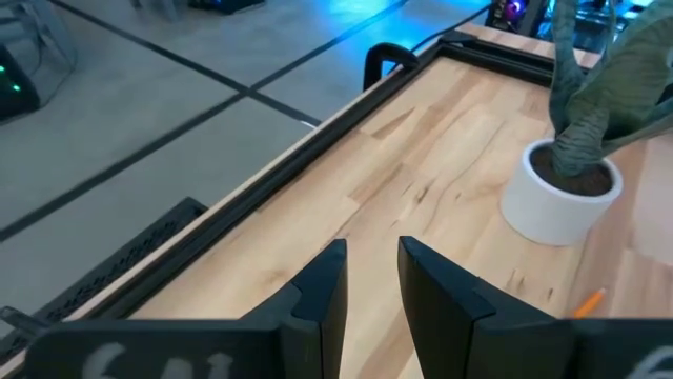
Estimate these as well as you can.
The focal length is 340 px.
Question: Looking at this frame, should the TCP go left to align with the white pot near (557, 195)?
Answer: No

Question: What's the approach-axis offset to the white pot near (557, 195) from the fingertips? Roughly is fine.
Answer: About 20 cm

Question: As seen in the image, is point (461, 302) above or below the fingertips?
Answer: Below

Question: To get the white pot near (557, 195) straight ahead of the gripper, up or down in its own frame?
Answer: Down

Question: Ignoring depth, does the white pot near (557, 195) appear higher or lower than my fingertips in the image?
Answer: Higher

